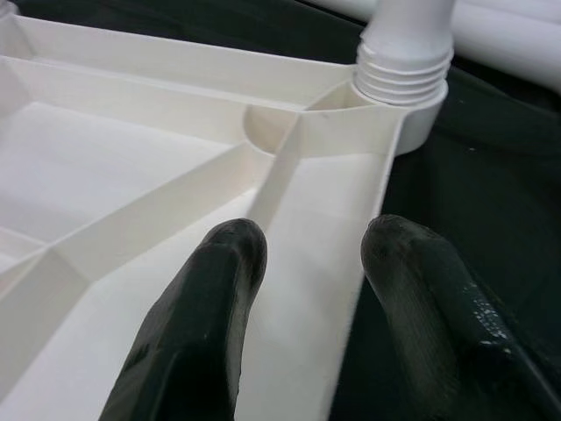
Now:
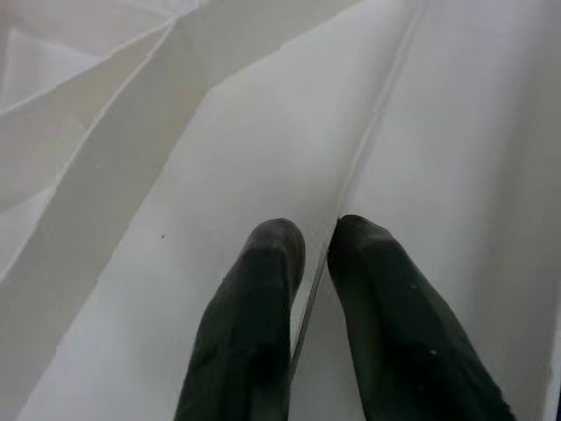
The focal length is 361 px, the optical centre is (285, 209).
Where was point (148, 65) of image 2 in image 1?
out of view
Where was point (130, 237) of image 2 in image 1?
out of view
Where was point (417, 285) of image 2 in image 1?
on the gripper
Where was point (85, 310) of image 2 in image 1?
out of view
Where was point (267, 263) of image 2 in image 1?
on the gripper
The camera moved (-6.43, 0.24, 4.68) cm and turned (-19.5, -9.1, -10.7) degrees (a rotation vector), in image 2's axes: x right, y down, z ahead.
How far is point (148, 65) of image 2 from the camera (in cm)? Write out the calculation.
Same point in image 1: out of view, so can't triangulate
Depth ≈ 15.2 cm
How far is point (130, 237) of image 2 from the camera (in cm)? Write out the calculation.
Same point in image 1: out of view, so can't triangulate
Depth ≈ 16.5 cm
